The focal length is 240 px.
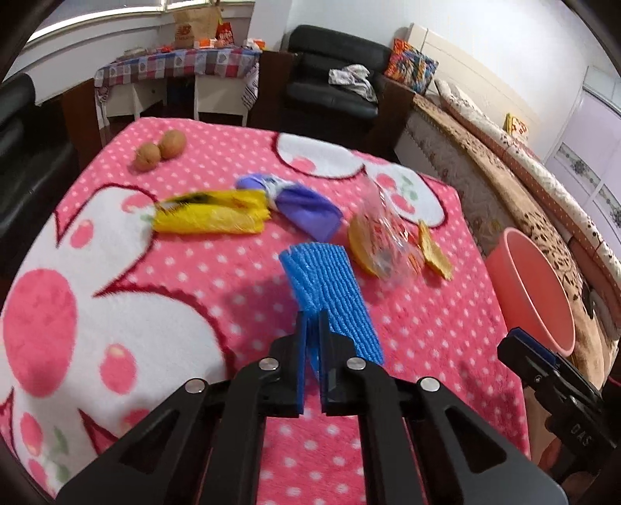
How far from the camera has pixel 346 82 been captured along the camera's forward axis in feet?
3.872

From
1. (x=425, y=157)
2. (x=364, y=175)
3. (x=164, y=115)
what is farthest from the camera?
(x=164, y=115)

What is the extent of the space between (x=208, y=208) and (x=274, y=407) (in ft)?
0.485

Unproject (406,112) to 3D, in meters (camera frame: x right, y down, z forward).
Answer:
(0.563, -0.852, 1.146)

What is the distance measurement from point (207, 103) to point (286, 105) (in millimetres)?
549

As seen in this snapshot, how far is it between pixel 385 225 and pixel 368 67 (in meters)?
1.757

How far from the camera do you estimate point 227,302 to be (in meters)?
0.153

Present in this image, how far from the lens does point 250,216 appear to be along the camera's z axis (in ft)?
0.587

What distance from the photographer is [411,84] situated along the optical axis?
1301mm

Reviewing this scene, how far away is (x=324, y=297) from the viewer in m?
0.132

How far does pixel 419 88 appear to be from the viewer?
4.362 ft

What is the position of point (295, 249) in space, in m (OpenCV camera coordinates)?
(-0.009, -0.004, 0.135)

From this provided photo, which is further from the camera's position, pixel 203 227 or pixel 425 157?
pixel 425 157

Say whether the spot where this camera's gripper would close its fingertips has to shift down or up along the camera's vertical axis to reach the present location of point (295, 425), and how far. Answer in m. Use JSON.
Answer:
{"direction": "down", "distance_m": 0.063}

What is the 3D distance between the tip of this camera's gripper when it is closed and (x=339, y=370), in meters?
0.054

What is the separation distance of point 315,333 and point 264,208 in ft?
0.376

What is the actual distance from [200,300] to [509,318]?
0.317 metres

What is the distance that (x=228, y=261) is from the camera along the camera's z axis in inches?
6.80

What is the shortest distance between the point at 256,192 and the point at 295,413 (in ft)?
0.516

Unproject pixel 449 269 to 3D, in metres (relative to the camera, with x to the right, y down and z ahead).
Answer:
(0.140, 0.014, 0.213)

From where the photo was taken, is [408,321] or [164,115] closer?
[408,321]

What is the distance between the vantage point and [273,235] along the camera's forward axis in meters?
0.199

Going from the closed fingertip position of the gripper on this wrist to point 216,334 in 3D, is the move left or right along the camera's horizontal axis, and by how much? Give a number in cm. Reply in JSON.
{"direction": "left", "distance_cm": 5.9}

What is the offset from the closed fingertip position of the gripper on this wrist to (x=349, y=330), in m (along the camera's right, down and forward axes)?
(0.022, 0.008, 0.002)

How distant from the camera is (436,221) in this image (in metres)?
0.274

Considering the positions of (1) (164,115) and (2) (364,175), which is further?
(1) (164,115)

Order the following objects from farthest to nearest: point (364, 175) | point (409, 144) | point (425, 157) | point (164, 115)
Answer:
point (164, 115) → point (409, 144) → point (425, 157) → point (364, 175)
